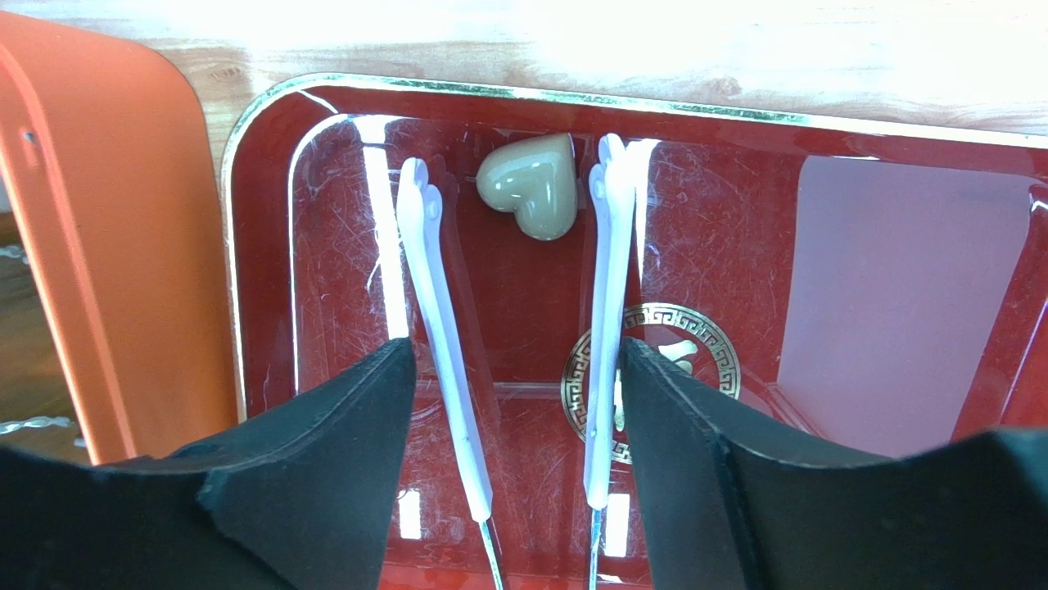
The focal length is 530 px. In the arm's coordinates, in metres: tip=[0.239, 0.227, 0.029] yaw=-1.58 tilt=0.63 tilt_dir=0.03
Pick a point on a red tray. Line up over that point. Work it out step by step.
Red tray: pixel (838, 288)
Where the gripper would land: (516, 339)
Error right in the image: about 0.095 m
Error up in the image: about 0.015 m
Image right, in the arm's axes = (cos(yaw), sin(yaw)) = (cos(-1.58), sin(-1.58)) = (-0.009, -1.000)
Image up, in the arm's axes = (-sin(yaw), cos(yaw)) = (1.000, -0.009)
Move = error right * image right + error up * image up = 0.095 * (-0.009, -1.000) + 0.015 * (1.000, -0.009) = (0.014, -0.095) m
New position = tip + move = (0.239, 0.227) + (0.014, -0.095) = (0.253, 0.132) m
Length of the move = sqrt(0.014^2 + (-0.095)^2) = 0.096 m
Already lined up (within 0.02 m)? 0.096 >= 0.02, so no
